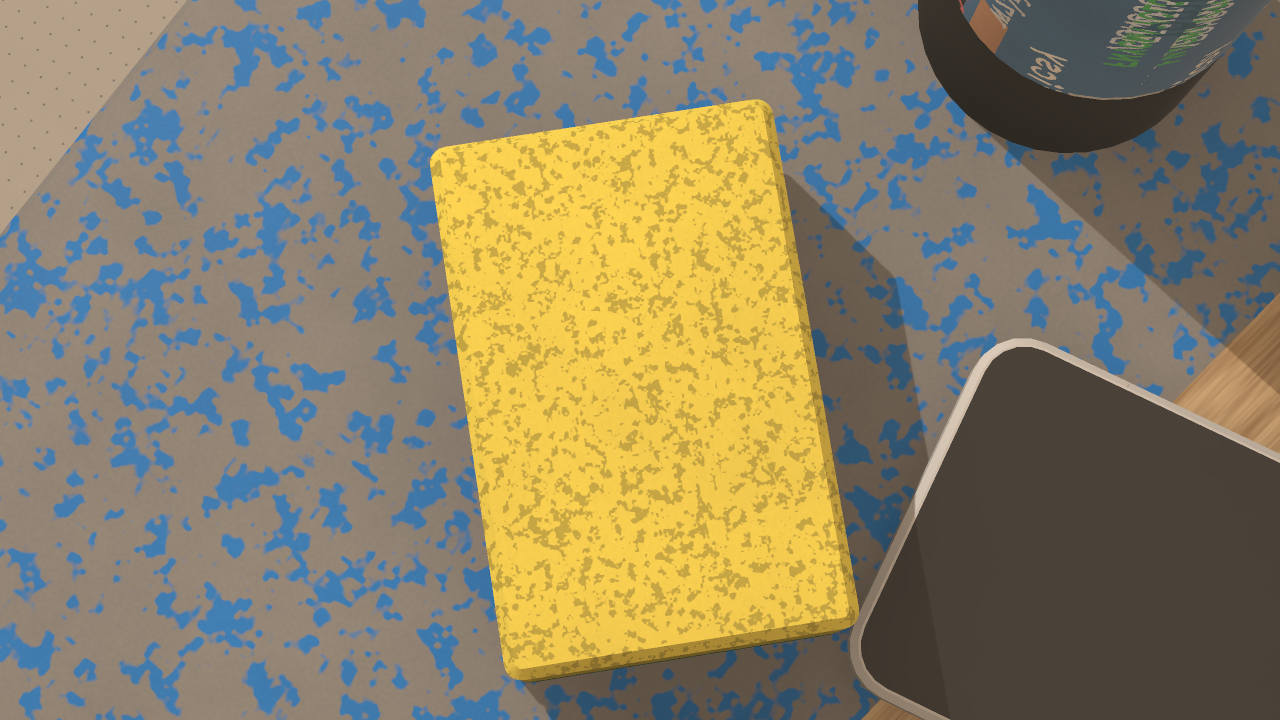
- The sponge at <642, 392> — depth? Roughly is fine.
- 41 cm
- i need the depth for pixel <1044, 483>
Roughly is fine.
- 43 cm
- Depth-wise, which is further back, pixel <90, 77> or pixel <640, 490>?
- pixel <90, 77>
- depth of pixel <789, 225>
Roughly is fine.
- 42 cm
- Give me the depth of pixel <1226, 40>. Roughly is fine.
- 39 cm
